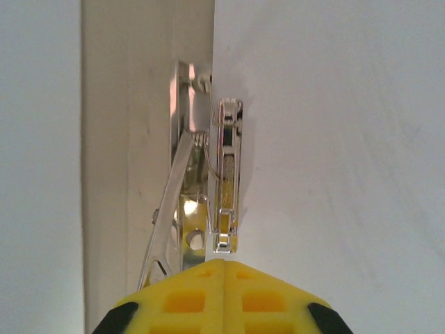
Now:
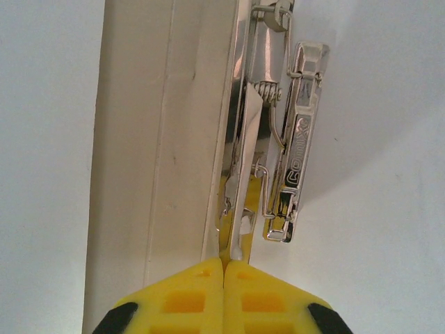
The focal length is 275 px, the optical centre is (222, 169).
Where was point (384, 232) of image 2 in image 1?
[307, 235]
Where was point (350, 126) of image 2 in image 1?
[267, 158]
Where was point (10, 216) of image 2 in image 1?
[24, 246]
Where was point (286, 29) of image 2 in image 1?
[209, 94]
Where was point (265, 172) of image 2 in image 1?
[205, 199]
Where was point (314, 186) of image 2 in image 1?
[246, 204]
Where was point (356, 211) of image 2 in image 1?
[282, 220]
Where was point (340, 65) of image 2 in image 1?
[253, 114]
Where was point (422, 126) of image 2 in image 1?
[323, 152]
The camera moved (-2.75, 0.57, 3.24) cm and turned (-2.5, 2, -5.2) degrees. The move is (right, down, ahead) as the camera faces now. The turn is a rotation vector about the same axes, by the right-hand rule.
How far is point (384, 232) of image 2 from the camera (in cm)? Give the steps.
In image 1: (307, 235)
Lens distortion: small
Without the rotation = (307, 235) rotated by (2.5, -2, 5.2) degrees = (290, 229)
Shift in x = 290 − 384 = -94 px
Pixels from centre = 290 − 222 = 68 px
Depth = (focal length × move right − pixels from centre × move ahead) / shift = (275 × (-2.75) − 68 × 3.24) / (-94) = (-756.25 − 220.32) / (-94) = -976.57 / (-94) = 10.4 cm
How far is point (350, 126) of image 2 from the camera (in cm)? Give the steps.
In image 1: (267, 158)
Lens distortion: small
Without the rotation = (267, 158) rotated by (2.5, -2, 5.2) degrees = (259, 150)
Shift in x = 259 − 350 = -91 px
Pixels from centre = 259 − 222 = 37 px
Depth = (focal length × move right − pixels from centre × move ahead) / shift = (275 × (-2.75) − 37 × 3.24) / (-91) = (-756.25 − 119.88) / (-91) = -876.13 / (-91) = 9.6 cm
